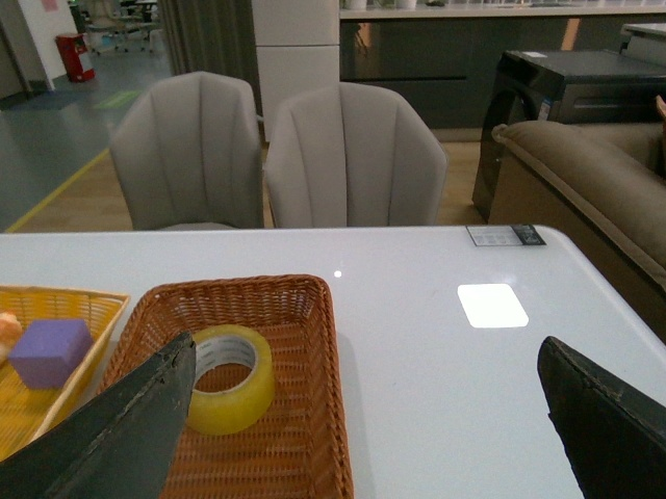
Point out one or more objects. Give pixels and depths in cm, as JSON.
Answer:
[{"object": "tape", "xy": [236, 401], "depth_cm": 42.2}]

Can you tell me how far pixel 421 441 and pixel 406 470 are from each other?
0.040m

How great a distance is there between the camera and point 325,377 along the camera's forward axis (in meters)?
0.442

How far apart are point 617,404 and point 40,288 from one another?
66.9 cm

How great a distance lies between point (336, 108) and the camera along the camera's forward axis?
3.433 feet

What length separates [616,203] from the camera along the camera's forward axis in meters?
1.078

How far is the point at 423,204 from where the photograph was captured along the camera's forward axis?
1.111 metres

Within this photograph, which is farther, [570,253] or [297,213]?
[297,213]

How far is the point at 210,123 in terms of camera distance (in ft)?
4.019

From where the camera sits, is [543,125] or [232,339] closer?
[232,339]

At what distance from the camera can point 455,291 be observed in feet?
2.242

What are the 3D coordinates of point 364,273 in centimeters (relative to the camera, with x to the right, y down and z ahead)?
(5.4, 3.4, 71.9)

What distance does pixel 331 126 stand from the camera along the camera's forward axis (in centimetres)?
105.2

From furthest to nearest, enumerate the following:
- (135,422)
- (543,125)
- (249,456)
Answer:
(543,125) > (249,456) > (135,422)

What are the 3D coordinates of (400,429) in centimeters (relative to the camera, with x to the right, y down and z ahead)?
(7.4, 19.5, 45.9)

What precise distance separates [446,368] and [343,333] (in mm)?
146

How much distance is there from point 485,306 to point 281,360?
334 millimetres

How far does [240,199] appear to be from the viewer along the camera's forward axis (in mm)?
1274
